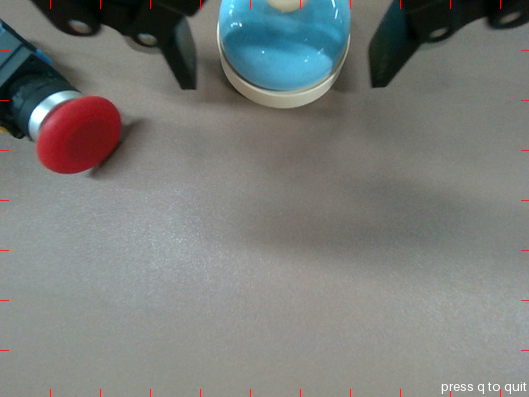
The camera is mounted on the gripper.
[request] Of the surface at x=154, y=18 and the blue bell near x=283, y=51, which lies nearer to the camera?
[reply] The surface at x=154, y=18.
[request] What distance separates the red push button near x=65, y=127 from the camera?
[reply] 12.7 cm.
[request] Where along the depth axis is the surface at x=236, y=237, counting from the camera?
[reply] 15.1 cm.
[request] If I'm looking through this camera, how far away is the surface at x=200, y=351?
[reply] 14.5 cm.
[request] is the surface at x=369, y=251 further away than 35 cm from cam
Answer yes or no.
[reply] No.
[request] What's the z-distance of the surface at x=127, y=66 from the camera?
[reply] 16.1 cm.
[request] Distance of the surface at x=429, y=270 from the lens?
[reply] 14.9 cm.
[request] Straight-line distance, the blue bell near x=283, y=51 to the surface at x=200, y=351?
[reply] 13.5 cm.
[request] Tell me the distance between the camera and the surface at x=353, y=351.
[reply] 14.5 cm.
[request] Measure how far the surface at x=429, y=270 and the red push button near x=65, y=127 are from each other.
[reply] 17.0 cm.
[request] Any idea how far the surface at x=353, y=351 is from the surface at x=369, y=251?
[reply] 4.6 cm.
